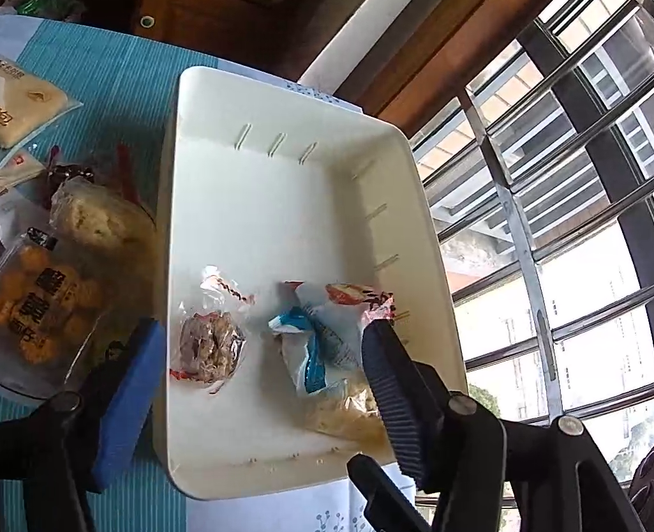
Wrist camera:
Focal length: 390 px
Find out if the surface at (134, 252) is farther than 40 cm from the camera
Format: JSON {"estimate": false}
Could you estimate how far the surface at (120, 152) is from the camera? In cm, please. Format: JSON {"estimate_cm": 29.7}
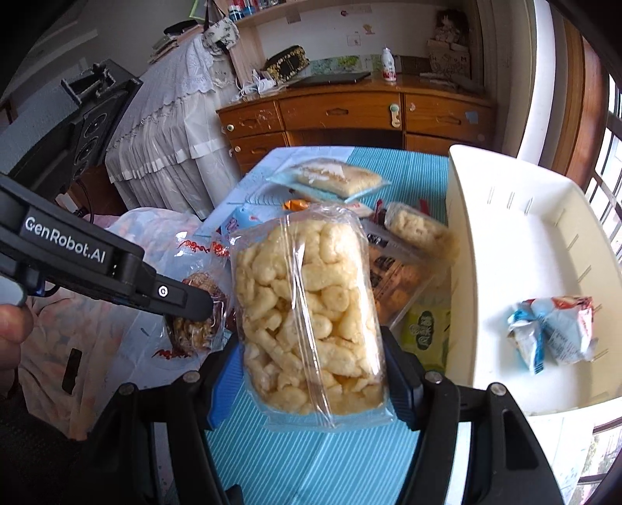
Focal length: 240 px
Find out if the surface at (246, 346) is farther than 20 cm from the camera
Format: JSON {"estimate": false}
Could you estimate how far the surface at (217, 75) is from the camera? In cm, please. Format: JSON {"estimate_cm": 86.0}
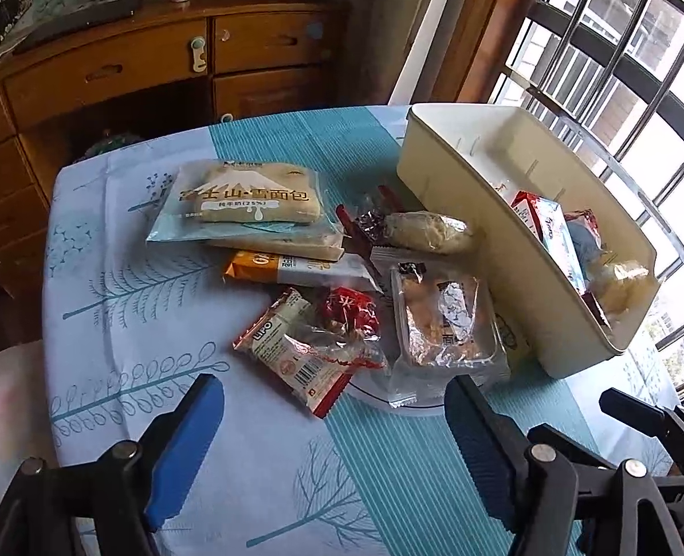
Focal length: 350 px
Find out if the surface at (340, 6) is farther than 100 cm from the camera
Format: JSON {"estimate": false}
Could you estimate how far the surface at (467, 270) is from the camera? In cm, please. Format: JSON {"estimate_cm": 28.8}
